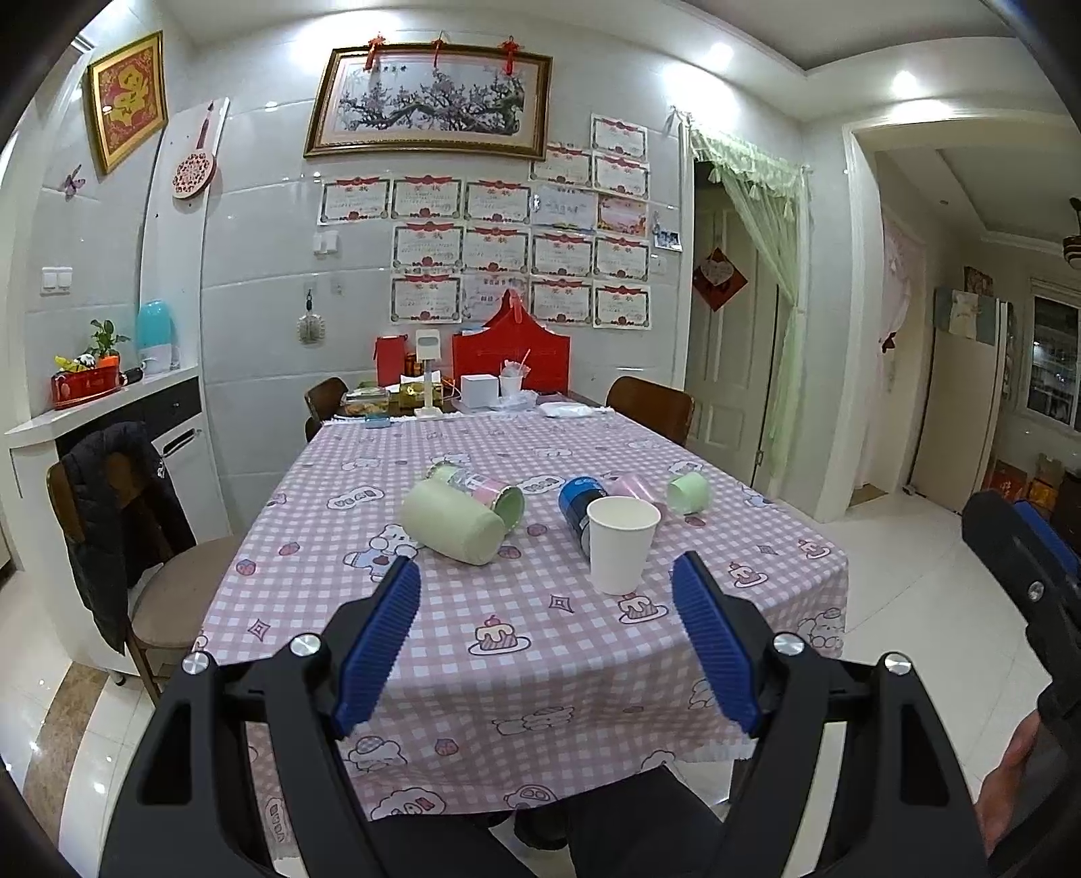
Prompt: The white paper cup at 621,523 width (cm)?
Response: 6.1

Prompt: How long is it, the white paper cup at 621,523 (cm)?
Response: 10.2

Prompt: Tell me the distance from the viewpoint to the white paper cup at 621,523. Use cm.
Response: 39.4

